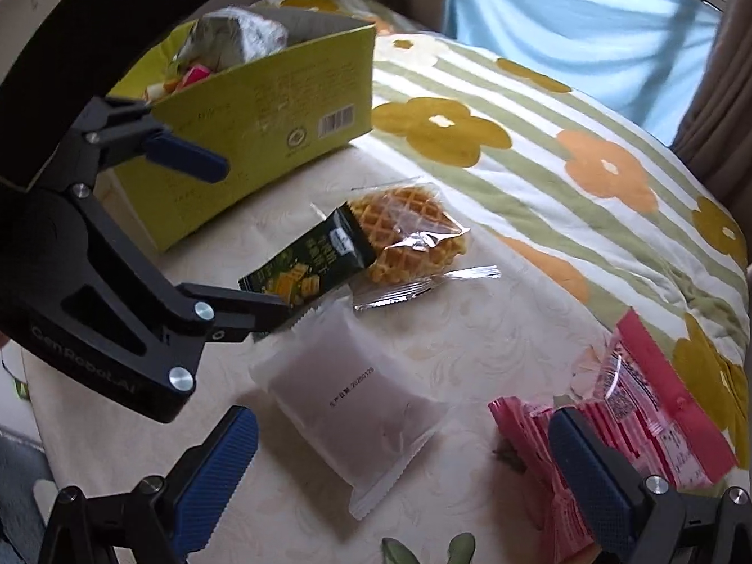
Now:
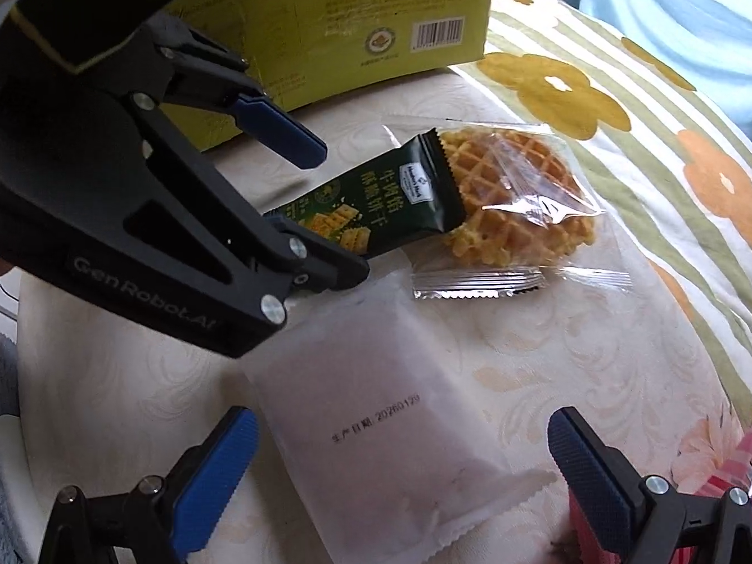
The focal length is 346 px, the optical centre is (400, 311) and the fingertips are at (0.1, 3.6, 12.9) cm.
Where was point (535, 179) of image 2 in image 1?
[417, 221]
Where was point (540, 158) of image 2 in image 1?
[419, 205]
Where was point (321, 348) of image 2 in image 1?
[308, 351]
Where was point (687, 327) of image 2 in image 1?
[557, 290]
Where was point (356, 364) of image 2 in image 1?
[332, 354]
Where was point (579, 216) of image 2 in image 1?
[451, 238]
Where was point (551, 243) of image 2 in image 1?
[434, 259]
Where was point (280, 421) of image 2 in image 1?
[292, 404]
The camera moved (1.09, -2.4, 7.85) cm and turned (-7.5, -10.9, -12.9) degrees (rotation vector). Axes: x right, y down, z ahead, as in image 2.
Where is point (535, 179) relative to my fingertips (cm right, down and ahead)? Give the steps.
Same point in image 1: (417, 221)
Lens distortion: too large to triangulate
Depth: about 14.6 cm
Right of the camera: about 6.4 cm
Down from the camera: about -6.3 cm
From the fingertips = (right, down, depth) - fingertips = (6.4, -6.3, 14.6) - (0.1, 3.6, 12.9) = (6.3, -9.9, 1.7) cm
Would the fingertips close on that exact spot? no
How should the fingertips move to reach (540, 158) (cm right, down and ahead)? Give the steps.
Same point in image 1: (419, 205)
Lens distortion: too large to triangulate
Depth: about 15.0 cm
Right of the camera: about 7.0 cm
Down from the camera: about -7.6 cm
From the fingertips = (right, down, depth) - fingertips = (7.0, -7.6, 15.0) - (0.1, 3.6, 12.9) = (6.9, -11.2, 2.1) cm
Would the fingertips close on that exact spot? no
